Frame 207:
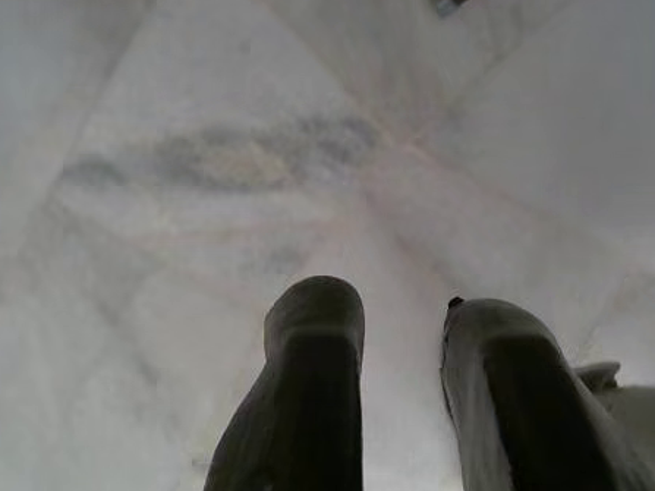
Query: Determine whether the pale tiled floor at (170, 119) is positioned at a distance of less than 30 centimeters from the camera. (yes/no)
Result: no
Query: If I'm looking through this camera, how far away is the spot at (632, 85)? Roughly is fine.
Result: Looks like 63 centimeters.
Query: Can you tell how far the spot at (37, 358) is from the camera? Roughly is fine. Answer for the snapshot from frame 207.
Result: It's 73 centimeters away.
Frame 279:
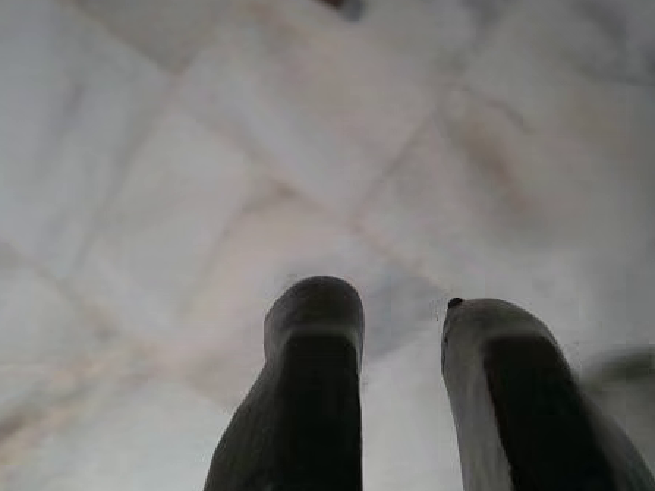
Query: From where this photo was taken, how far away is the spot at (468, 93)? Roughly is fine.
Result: Estimated at 66 centimeters.
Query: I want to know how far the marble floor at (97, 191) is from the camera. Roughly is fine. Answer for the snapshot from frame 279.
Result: Depth: 74 centimeters.
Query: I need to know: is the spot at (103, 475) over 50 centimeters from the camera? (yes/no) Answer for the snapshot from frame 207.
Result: yes
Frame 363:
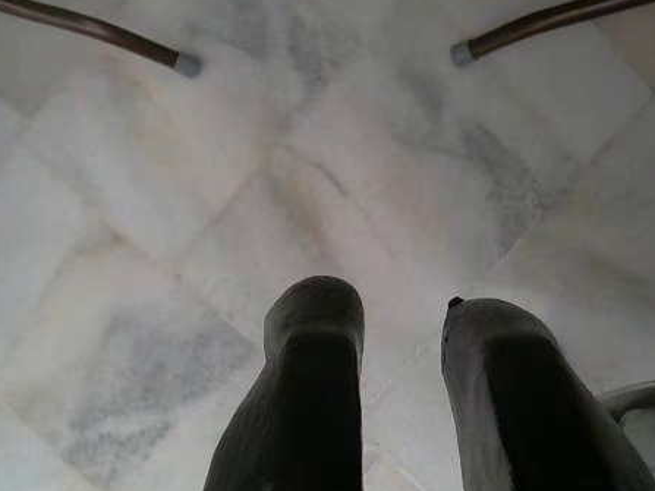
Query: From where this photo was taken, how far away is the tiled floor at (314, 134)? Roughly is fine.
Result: I'd say 69 centimeters.
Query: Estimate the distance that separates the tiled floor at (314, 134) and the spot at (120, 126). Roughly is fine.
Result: Roughly 24 centimeters in a straight line.
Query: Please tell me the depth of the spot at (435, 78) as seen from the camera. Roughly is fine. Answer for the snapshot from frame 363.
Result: It's about 68 centimeters away.
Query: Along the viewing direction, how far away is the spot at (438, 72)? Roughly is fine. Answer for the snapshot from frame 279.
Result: 66 centimeters.
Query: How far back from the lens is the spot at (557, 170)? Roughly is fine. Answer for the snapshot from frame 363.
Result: The spot at (557, 170) sits about 64 centimeters away.
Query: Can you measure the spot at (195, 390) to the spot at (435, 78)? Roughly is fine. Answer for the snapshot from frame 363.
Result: Around 45 centimeters, point to point.
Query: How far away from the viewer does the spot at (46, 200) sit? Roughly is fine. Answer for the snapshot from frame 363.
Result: About 75 centimeters from the camera.
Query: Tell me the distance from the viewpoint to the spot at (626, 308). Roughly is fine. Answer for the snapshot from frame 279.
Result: Looks like 62 centimeters.
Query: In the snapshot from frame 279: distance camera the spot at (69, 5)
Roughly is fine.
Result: It's roughly 83 centimeters from the lens.
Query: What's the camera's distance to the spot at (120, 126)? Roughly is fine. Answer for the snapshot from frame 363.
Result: Estimated at 74 centimeters.
